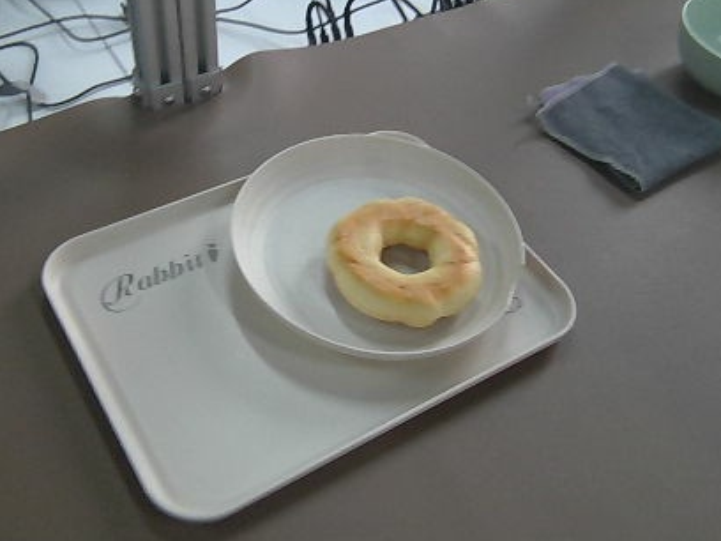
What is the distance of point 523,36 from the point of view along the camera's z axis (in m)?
0.76

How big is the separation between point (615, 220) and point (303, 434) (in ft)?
0.98

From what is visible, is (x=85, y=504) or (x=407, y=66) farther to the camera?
(x=407, y=66)

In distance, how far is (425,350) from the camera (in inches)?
20.55

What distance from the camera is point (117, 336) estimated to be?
1.653 ft

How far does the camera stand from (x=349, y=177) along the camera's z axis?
1.984ft

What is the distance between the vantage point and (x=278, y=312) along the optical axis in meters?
0.52

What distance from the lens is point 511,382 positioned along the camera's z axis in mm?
526

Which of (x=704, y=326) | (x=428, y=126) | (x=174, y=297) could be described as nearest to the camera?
(x=174, y=297)

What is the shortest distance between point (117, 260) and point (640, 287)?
14.25 inches

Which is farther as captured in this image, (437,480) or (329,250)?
(329,250)

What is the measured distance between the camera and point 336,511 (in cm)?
46.1

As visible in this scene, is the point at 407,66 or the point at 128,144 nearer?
the point at 128,144

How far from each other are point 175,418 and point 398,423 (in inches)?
5.13

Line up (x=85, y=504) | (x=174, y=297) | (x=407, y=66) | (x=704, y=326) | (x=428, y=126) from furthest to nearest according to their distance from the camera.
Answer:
(x=407, y=66), (x=428, y=126), (x=704, y=326), (x=174, y=297), (x=85, y=504)

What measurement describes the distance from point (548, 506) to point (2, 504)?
11.86 inches

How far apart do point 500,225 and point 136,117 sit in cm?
28.8

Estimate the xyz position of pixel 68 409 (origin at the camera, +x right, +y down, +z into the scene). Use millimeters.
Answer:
(-169, 80, 475)

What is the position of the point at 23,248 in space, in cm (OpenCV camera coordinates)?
(-22.3, -1.5, 53.8)

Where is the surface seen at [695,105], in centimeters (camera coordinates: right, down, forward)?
(29.3, -14.5, 72.3)

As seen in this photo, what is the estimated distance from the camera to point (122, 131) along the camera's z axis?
2.014 ft

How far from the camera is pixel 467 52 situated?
2.391 ft

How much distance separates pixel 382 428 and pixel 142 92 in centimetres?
33.0
